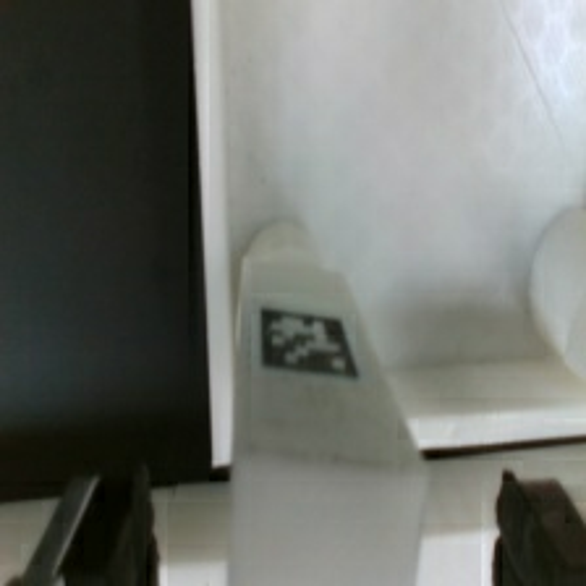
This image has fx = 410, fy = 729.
Give the depth of point column 35, row 265 relative to the camera. Answer in centimeters. Answer in a sentence. -> That's 15.0 cm.
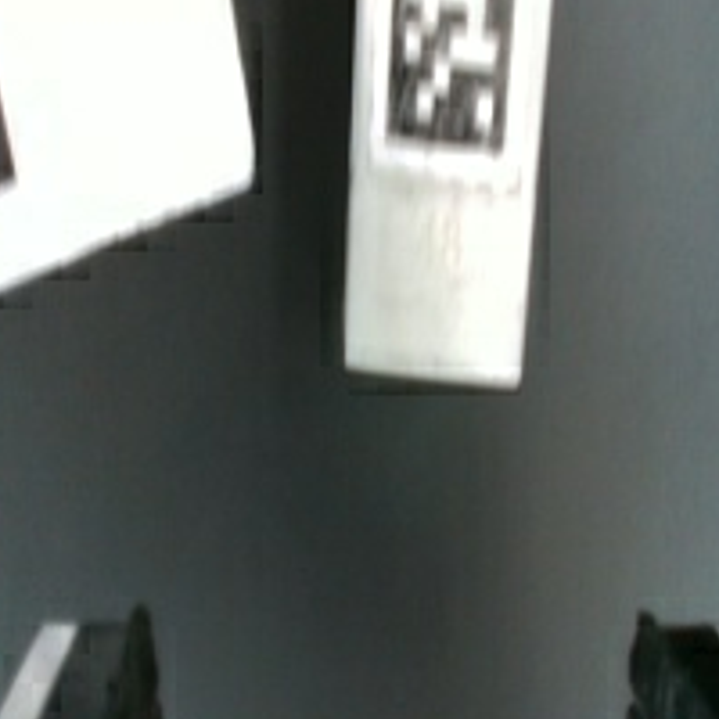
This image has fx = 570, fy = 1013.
Give the depth of point column 206, row 278 relative to the camera. Answer in centimeters. Answer in a sentence. -> That's 12.1 cm.
